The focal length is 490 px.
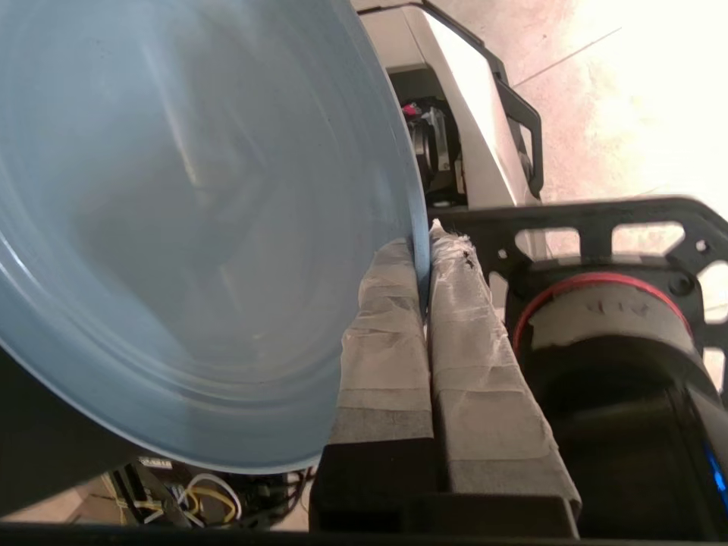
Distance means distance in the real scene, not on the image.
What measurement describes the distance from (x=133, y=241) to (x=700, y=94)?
105.6 centimetres

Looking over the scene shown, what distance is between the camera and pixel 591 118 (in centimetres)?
96.6

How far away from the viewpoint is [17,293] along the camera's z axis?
0.201 metres

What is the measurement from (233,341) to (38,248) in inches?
3.44

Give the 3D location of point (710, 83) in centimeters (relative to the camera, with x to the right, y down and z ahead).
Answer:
(65.0, -35.6, 87.8)

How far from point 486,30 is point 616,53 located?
250 mm

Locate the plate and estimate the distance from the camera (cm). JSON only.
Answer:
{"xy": [144, 227], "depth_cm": 20.4}

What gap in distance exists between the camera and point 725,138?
910mm

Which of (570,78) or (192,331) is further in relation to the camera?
(570,78)

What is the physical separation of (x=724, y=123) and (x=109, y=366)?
110.7 centimetres

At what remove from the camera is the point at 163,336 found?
0.714ft

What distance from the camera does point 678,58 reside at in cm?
87.6

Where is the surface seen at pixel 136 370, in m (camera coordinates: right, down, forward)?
(-0.100, 0.043, 0.216)

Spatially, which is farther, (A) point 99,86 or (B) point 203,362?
(B) point 203,362

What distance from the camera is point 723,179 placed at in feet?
3.089

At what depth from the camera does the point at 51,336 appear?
206 mm

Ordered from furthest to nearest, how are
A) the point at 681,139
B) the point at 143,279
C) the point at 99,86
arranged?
the point at 681,139 → the point at 143,279 → the point at 99,86

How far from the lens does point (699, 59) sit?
867mm
